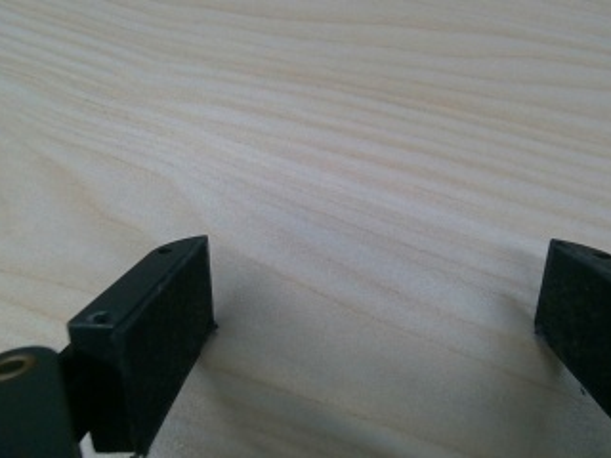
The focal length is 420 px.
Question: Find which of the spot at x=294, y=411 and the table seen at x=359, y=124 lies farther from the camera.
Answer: table seen at x=359, y=124

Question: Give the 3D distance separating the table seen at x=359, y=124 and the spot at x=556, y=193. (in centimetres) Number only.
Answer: 6.2

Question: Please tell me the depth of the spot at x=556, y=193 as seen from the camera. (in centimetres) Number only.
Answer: 11.4

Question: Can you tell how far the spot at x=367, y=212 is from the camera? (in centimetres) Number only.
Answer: 11.5

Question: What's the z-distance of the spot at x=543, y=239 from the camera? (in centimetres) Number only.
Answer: 10.8

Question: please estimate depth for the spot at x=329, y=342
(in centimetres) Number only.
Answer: 9.8

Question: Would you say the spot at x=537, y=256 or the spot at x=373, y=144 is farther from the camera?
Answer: spot at x=373, y=144

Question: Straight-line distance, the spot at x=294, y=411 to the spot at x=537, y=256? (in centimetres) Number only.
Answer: 7.3

